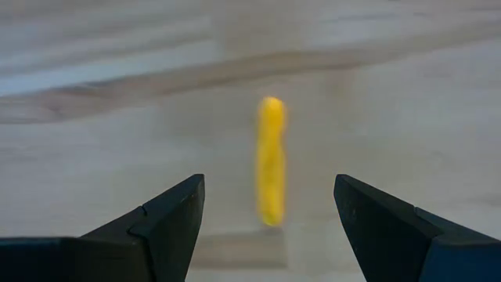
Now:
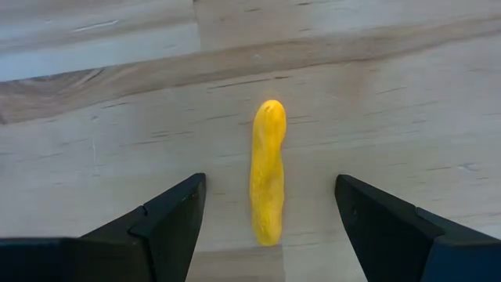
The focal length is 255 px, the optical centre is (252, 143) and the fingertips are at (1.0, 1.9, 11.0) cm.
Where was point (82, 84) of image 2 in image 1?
[122, 88]
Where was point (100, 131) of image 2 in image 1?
[132, 125]
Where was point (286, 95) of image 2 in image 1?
[285, 95]
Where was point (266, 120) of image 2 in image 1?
[268, 114]
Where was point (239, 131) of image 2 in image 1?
[247, 124]
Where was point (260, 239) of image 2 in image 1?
[264, 219]
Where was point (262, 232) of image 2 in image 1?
[266, 213]
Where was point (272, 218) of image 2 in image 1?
[275, 200]
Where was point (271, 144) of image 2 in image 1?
[272, 134]
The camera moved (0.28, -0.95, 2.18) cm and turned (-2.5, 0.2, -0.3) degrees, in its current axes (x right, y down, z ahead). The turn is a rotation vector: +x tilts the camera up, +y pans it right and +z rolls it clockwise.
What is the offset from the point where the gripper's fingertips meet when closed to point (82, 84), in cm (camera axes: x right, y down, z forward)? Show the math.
Same point in image 1: (122, 88)
Lens distortion: small
With the camera's turn undone = (122, 88) rotated by (2.5, -0.2, 0.3) degrees = (120, 75)
Parallax in x = 120 - 82 = 38 px
Pixels from centre = 120 - 252 = -132 px
Depth = (focal length * move right - pixels from centre * move ahead) / parallax = (255 * 0.28 - (-132) * 2.18) / 38 = (71.4 - (-287.76)) / 38 = 359.16 / 38 = 9.5 cm
Right of the camera = (x - centre x) * depth / focal length = (82 - 252) * 9.5 / 255 = -6.3 cm
Down from the camera = (y - centre y) * depth / focal length = (84 - 143) * 9.5 / 255 = -2.2 cm
From the fingertips = (right, down, depth) - fingertips = (-6.3, -2.2, 9.5) - (1.0, 1.9, 11.0) = (-7.3, -4.1, -1.5) cm
Would closing now pinch that exact spot? no
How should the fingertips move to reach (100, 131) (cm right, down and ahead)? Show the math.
Same point in image 1: (132, 125)
Lens distortion: small
With the camera's turn undone = (132, 125) rotated by (2.5, -0.2, 0.3) degrees = (131, 113)
Parallax in x = 131 - 100 = 31 px
Pixels from centre = 131 - 252 = -121 px
Depth = (focal length * move right - pixels from centre * move ahead) / parallax = (255 * 0.28 - (-121) * 2.18) / 31 = (71.4 - (-263.78)) / 31 = 335.18 / 31 = 10.8 cm
Right of the camera = (x - centre x) * depth / focal length = (100 - 252) * 10.8 / 255 = -6.4 cm
Down from the camera = (y - centre y) * depth / focal length = (131 - 143) * 10.8 / 255 = -0.5 cm
From the fingertips = (right, down, depth) - fingertips = (-6.4, -0.5, 10.8) - (1.0, 1.9, 11.0) = (-7.4, -2.4, -0.2) cm
Would closing now pinch that exact spot? no
